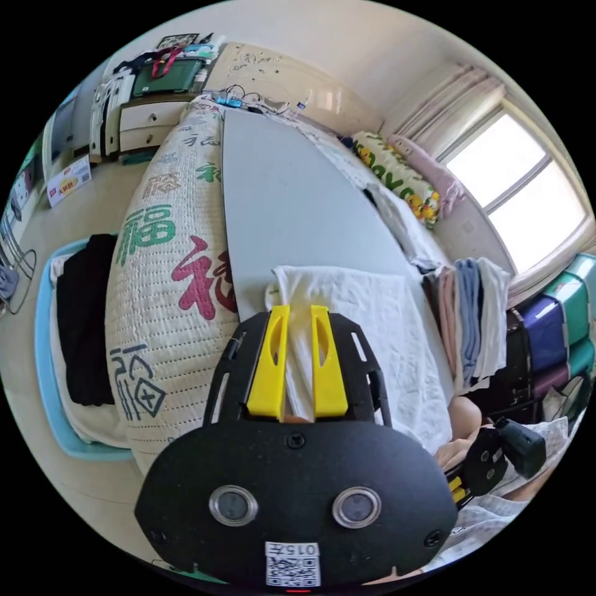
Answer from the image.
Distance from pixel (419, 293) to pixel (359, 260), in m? Roughly 0.24 m
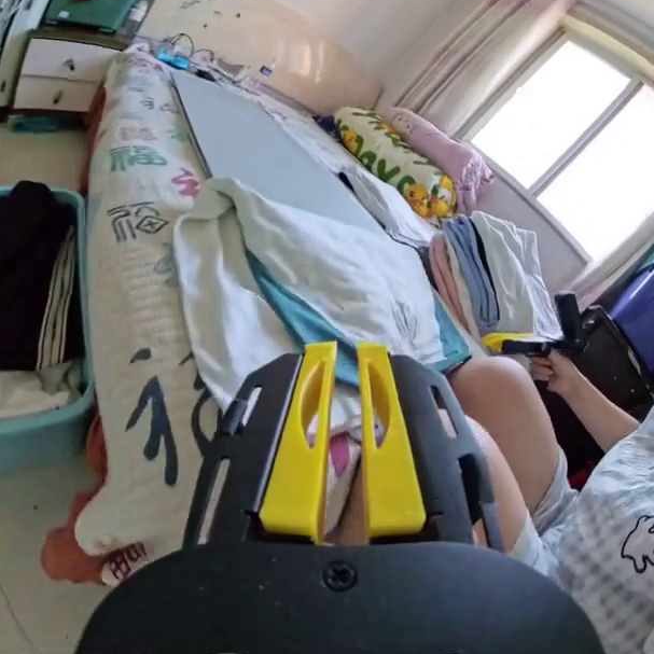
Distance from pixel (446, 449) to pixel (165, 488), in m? Roughly 0.17 m
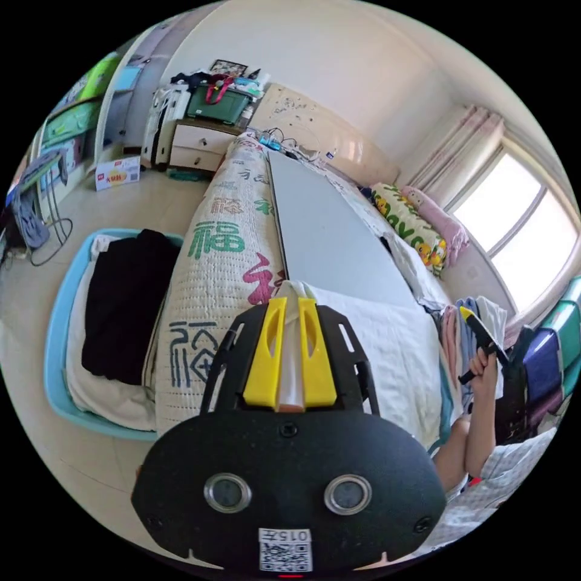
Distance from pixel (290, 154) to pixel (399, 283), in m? Roughly 1.19 m
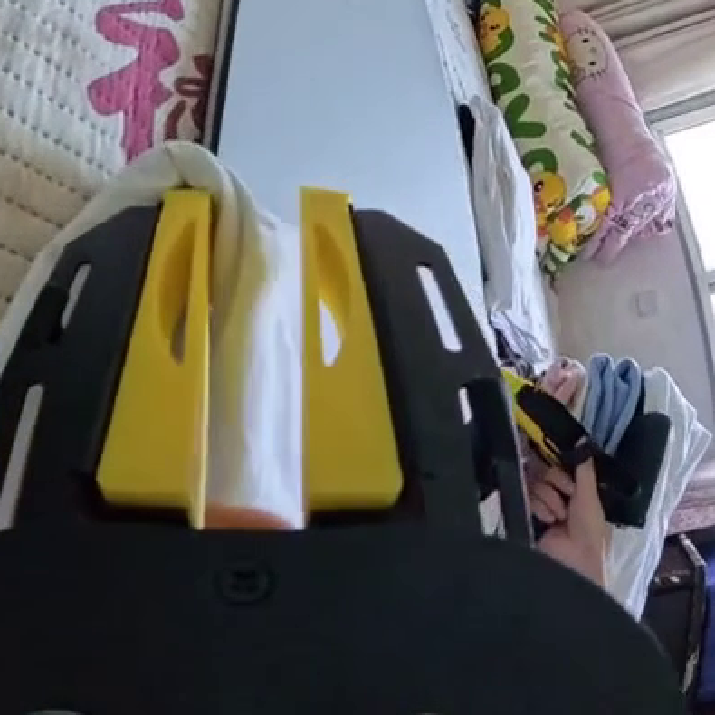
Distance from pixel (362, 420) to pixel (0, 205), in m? Roughly 0.11 m
